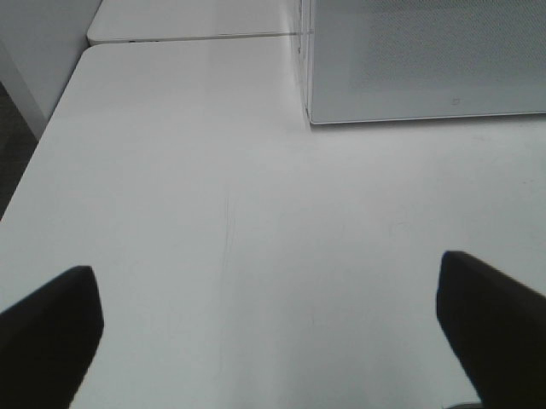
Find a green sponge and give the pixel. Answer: I don't see any green sponge in this image.
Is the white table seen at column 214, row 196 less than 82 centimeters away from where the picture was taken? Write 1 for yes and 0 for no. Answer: 1
